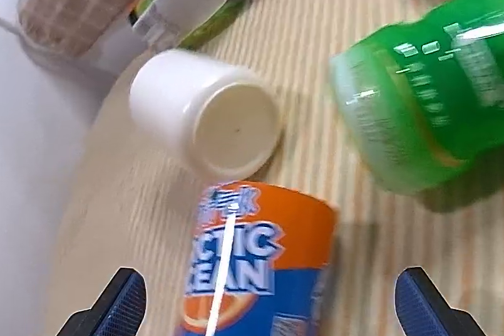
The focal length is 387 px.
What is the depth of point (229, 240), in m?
0.144
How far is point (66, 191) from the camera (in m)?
0.536
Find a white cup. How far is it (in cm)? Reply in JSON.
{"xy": [209, 110], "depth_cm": 19.5}
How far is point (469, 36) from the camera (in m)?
0.106
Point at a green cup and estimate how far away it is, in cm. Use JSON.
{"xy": [485, 66], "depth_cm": 10.4}
